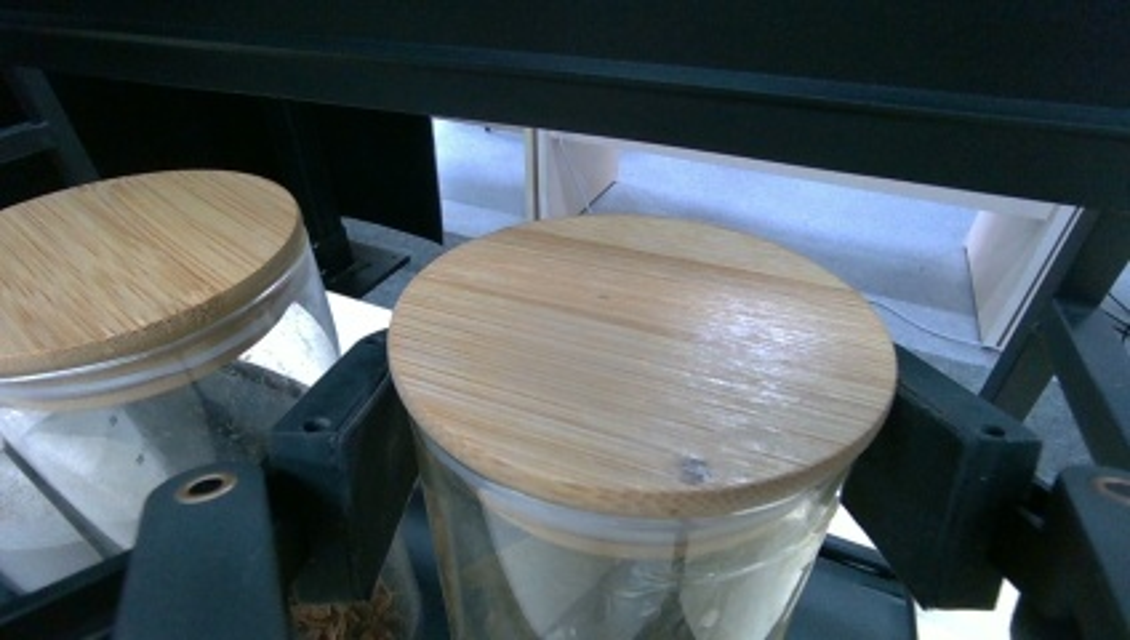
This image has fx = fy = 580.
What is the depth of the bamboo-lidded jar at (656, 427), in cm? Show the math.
Real size: about 4.4 cm
Endpoints: (417, 427), (878, 427)
Size in the image = 878 - 417 = 461 px
Distance from the camera = focal length * real size / size in the image = 580 * 4.4 / 461 = 5.5 cm
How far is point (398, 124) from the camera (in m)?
1.201
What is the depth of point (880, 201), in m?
1.997
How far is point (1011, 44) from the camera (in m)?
0.117
